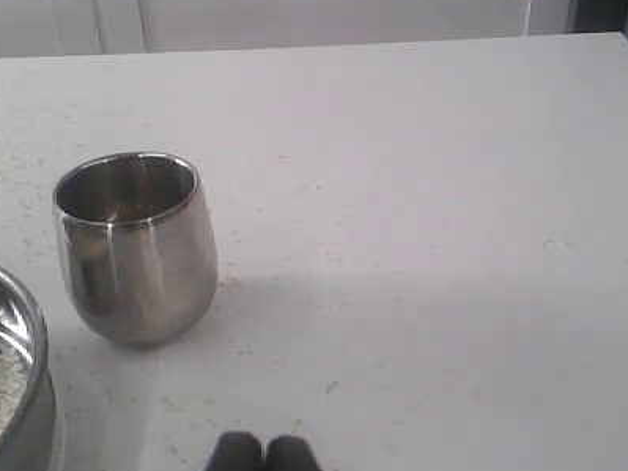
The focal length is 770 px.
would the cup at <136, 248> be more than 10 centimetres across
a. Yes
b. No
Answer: b
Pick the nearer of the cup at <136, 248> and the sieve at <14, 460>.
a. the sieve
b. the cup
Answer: a
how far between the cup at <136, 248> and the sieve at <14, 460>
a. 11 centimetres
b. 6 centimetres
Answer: a
